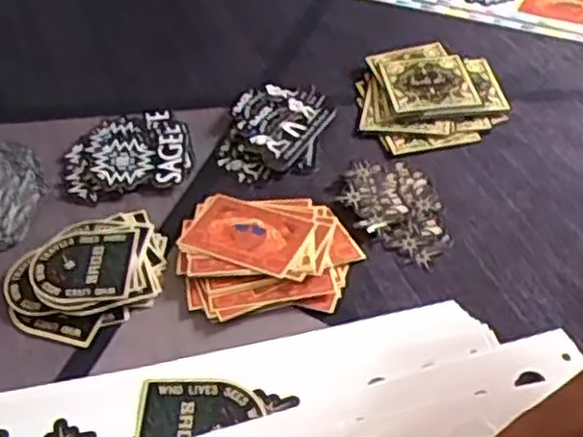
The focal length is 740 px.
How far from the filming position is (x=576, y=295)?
0.460 meters

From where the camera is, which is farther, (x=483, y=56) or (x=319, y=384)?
(x=483, y=56)

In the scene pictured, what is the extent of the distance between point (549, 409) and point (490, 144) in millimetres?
278

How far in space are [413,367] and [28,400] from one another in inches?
8.27

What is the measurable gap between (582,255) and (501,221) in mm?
54

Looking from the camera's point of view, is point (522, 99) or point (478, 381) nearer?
point (478, 381)

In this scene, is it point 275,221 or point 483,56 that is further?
point 483,56

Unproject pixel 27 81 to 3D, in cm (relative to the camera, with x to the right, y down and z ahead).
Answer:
(-23.4, -12.2, 65.0)

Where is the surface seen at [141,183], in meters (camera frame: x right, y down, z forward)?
(-0.110, -0.026, 0.537)

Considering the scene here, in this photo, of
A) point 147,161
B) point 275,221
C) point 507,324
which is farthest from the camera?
point 147,161

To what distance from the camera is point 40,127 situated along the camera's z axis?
0.587 meters

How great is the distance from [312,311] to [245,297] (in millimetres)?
42

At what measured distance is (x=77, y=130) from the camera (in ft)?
1.908

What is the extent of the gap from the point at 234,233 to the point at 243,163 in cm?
7.8

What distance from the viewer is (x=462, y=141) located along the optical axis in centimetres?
55.9

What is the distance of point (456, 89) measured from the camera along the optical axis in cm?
58.5

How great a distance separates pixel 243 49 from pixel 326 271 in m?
0.275

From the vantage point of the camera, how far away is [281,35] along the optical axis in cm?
67.5

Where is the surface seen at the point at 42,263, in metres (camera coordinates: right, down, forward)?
(-0.162, 0.029, 0.478)

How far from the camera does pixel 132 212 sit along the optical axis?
51.8 centimetres

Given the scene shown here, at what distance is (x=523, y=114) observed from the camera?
576 millimetres

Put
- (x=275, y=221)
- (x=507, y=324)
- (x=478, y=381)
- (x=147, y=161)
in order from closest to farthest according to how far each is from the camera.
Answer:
1. (x=478, y=381)
2. (x=507, y=324)
3. (x=275, y=221)
4. (x=147, y=161)

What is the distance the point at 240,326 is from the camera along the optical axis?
45.0cm
